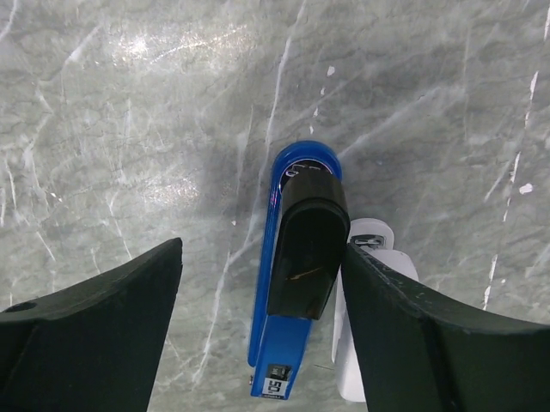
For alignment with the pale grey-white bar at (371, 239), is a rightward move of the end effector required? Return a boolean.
true
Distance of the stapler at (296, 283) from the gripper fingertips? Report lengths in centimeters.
2.2 cm
